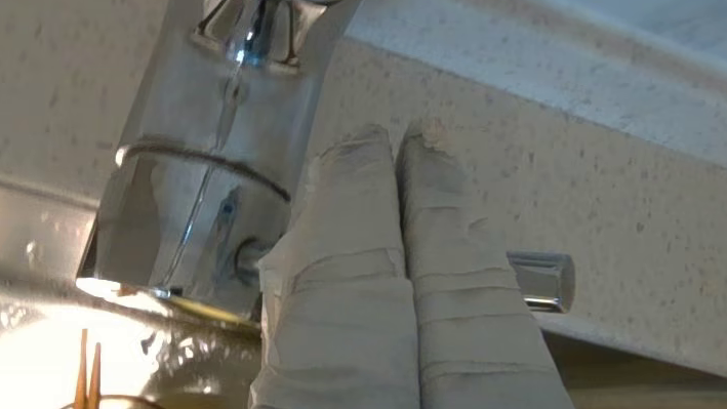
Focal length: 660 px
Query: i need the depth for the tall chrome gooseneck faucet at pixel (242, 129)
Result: Close to 15.6 centimetres.
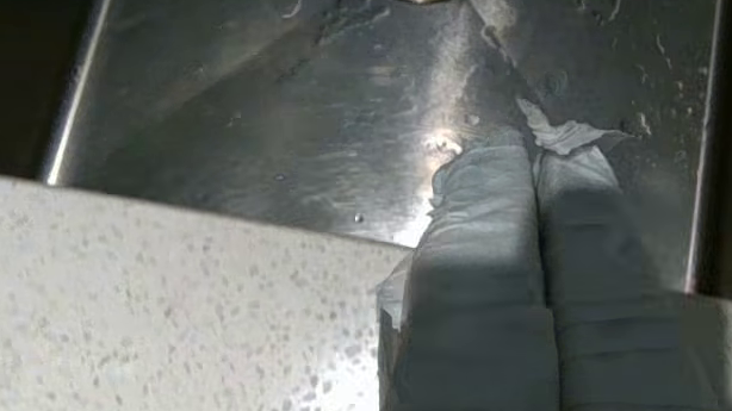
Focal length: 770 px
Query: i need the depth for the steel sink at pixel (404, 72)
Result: Close to 58.9 centimetres.
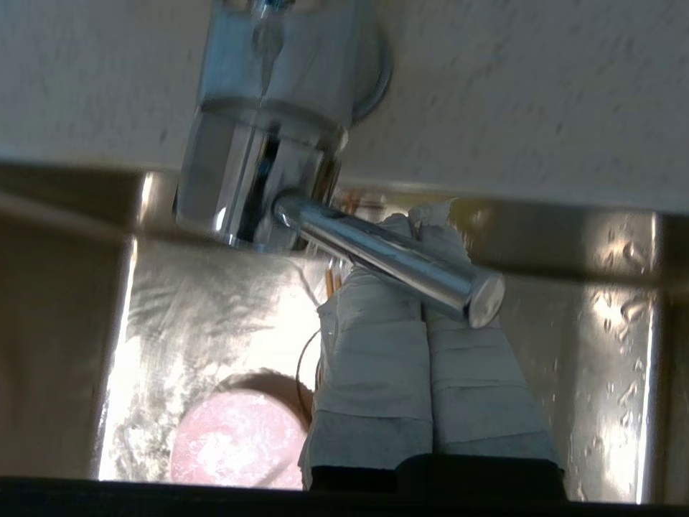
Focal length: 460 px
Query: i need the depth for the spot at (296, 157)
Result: Close to 13.5 centimetres.
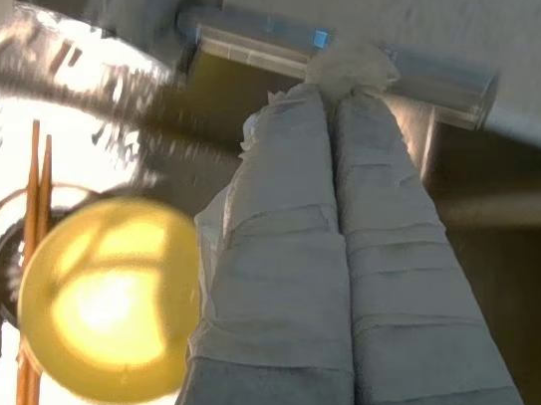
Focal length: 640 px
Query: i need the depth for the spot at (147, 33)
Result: Close to 14.9 centimetres.
